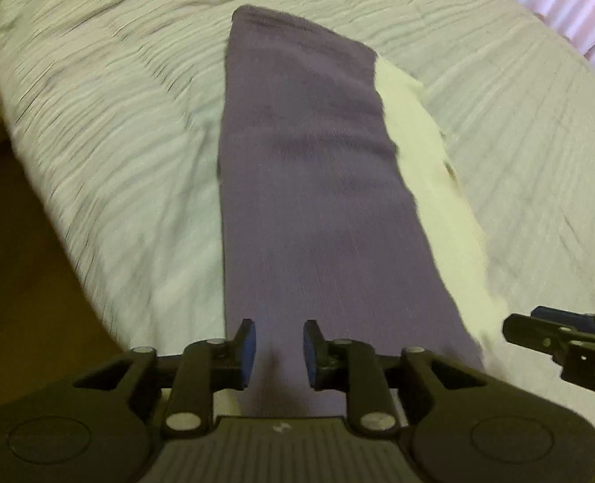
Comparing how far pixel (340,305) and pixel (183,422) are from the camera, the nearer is pixel (183,422).
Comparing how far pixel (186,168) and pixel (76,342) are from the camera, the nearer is pixel (186,168).
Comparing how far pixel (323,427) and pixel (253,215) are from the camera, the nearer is pixel (323,427).
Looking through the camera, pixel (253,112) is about 29.6 centimeters away.
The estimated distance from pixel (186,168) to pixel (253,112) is 8.3 centimeters.
